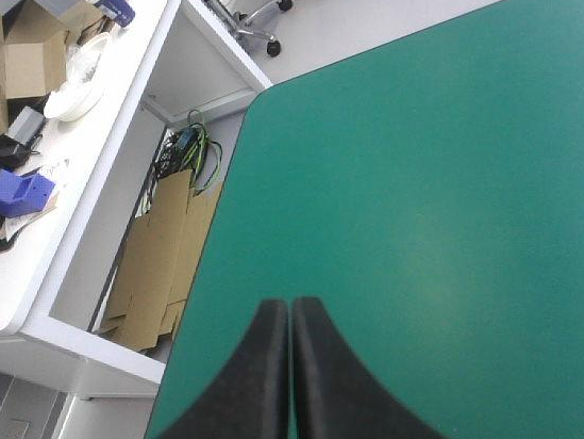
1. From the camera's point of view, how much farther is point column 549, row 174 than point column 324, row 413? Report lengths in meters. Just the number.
0.227
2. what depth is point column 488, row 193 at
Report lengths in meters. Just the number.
0.317
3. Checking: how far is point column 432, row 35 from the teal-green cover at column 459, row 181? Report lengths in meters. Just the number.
0.149
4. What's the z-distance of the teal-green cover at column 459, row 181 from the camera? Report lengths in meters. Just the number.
0.333
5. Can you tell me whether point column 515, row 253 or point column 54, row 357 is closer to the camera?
point column 515, row 253
